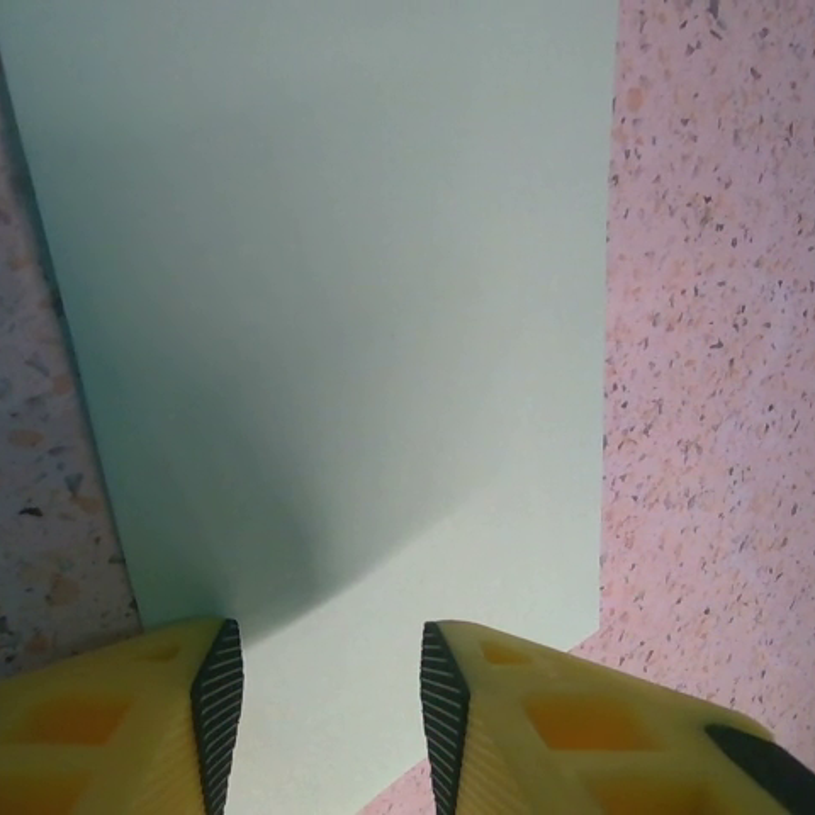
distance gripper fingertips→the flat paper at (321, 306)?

The gap is 0.048 meters.

